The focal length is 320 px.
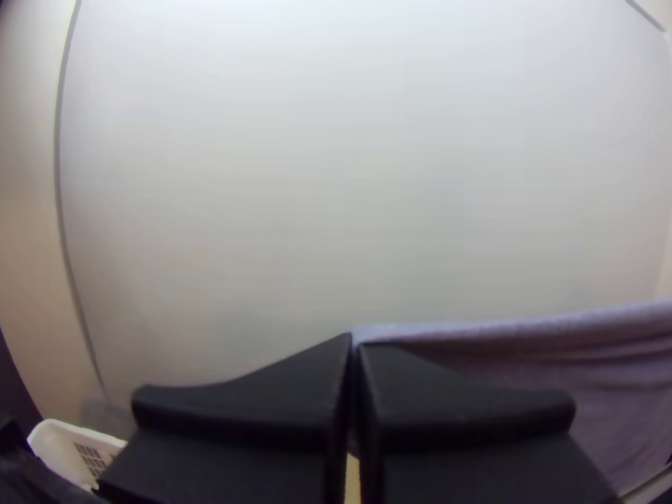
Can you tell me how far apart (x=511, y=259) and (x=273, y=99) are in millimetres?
441

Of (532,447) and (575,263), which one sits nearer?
(532,447)

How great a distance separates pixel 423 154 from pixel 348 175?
11.2cm

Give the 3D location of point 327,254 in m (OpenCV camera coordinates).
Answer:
(-0.013, 0.003, 0.483)

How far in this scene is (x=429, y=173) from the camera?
0.440m

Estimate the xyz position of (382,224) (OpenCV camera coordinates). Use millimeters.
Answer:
(67, -40, 464)

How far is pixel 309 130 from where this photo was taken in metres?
0.439

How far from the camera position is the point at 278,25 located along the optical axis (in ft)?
1.307

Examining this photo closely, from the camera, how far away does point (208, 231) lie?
1.607 ft

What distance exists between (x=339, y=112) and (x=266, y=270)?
0.860 ft

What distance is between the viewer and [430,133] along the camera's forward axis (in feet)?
1.395

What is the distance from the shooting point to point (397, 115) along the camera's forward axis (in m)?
0.424

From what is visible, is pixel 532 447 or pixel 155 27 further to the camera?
pixel 155 27

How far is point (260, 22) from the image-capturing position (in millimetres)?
398

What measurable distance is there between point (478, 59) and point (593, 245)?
374 mm

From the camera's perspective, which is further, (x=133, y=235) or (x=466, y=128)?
(x=133, y=235)

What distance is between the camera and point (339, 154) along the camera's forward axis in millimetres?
445

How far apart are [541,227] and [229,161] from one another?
50.2cm

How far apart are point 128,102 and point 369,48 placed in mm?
422

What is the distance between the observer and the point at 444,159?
432 millimetres

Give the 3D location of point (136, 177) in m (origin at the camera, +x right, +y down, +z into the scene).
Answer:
(-0.350, -0.131, 0.477)
